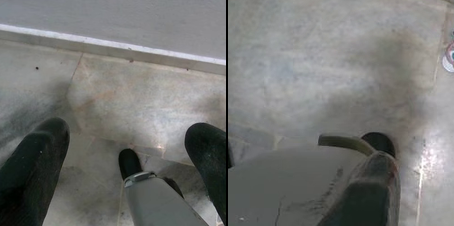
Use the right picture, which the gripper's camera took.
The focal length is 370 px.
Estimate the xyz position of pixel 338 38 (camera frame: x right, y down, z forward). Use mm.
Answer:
(-2, -124, 634)

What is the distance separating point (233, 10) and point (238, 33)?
3.9 cm

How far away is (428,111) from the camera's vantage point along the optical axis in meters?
0.604

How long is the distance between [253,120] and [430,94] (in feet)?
1.007

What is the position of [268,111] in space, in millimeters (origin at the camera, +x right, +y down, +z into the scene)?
(-120, -1, 656)

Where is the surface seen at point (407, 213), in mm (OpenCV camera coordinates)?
(114, 175, 610)

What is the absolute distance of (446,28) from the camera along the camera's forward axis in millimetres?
598

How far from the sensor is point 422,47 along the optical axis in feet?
1.987

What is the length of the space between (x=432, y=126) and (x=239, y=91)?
0.335 metres

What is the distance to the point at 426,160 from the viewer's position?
605 mm

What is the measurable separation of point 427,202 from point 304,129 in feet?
0.805

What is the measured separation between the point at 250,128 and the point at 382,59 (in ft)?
0.839

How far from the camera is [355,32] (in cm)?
62.8

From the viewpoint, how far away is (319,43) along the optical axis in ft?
2.100

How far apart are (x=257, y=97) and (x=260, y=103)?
0.040 ft

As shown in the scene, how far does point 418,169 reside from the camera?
0.607 metres

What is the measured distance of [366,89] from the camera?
2.051ft

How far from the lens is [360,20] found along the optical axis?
0.626m
